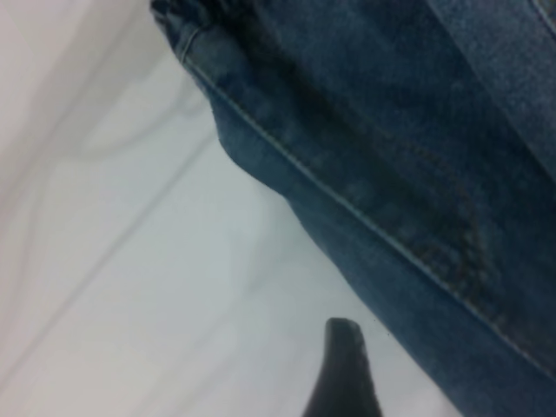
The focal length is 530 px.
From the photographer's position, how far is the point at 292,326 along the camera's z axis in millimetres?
233

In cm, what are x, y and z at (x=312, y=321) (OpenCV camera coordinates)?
(1.7, 4.7, 22.9)

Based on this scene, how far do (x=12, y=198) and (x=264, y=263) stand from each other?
19.0cm

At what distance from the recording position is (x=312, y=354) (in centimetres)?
22.8

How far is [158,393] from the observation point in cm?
26.0

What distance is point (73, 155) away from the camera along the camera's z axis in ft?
1.042

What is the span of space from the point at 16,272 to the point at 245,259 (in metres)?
0.163

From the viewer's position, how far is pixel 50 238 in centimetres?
31.7

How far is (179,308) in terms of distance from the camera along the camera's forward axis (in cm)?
26.3

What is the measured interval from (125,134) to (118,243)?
0.204 ft

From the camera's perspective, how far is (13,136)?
34.5 cm

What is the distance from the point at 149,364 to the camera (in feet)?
0.870

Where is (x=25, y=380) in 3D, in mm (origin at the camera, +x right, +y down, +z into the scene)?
(-142, 96, 306)

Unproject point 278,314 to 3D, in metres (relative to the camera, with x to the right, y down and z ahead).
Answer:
(0.002, 0.046, 0.236)

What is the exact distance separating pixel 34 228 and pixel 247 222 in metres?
0.152

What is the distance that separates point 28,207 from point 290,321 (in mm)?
194

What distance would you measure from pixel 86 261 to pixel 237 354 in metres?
0.112

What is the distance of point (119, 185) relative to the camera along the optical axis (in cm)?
29.6
